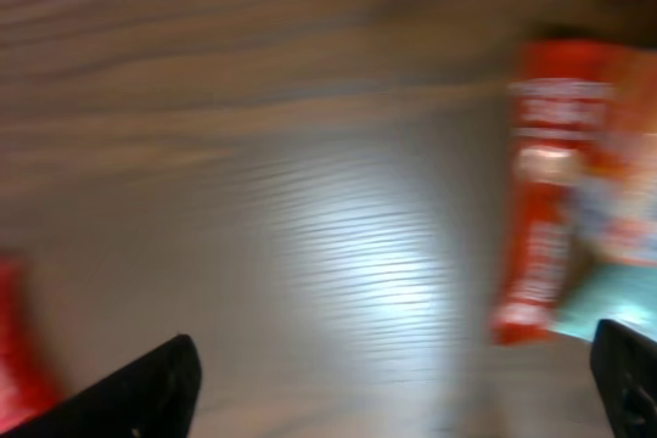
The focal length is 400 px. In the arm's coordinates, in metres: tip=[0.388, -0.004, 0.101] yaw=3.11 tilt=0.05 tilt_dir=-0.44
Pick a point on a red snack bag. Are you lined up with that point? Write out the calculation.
Red snack bag: pixel (561, 97)
Where the gripper would land: (397, 197)
Offset right in the image ~ 0.068 m
Offset up in the image ~ 0.050 m
Image right, in the arm's axes = (cos(yaw), sin(yaw)) = (cos(3.11), sin(3.11)) = (-1.000, 0.032)
Image up, in the arm's axes = (-sin(yaw), cos(yaw)) = (-0.032, -1.000)
Move = offset right * image right + offset up * image up = 0.068 * (-1.000, 0.032) + 0.050 * (-0.032, -1.000) = (-0.070, -0.048) m
Goal = tip + move = (0.388, -0.004) + (-0.070, -0.048) = (0.318, -0.052) m
Distance to move = sqrt((-0.070)**2 + (-0.048)**2) = 0.085 m
Lined up (within 0.02 m)? 0.085 >= 0.02, so no
